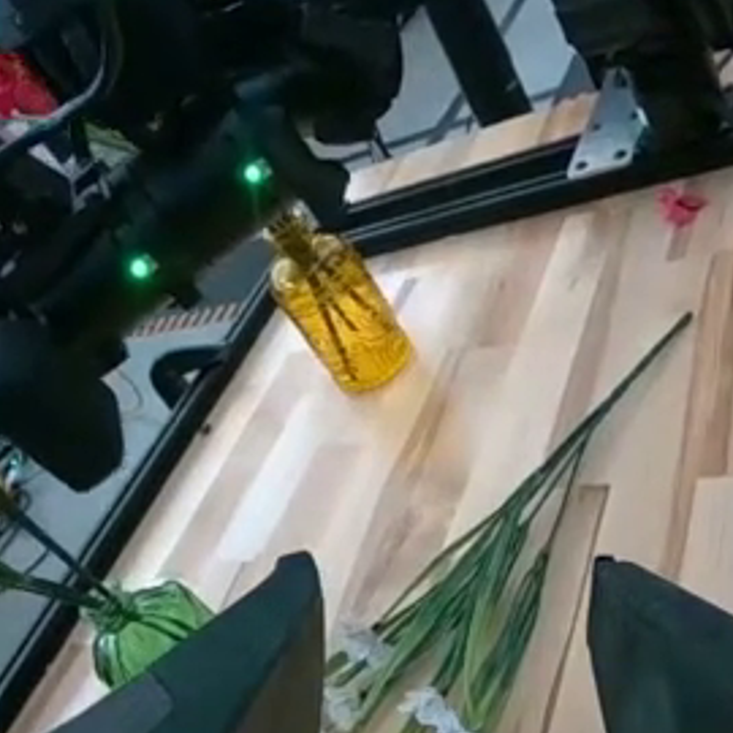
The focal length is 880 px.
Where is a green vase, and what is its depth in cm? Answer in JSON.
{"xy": [158, 614], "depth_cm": 46.9}
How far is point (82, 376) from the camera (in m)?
0.316
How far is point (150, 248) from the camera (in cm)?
33.9
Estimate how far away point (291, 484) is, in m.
0.590
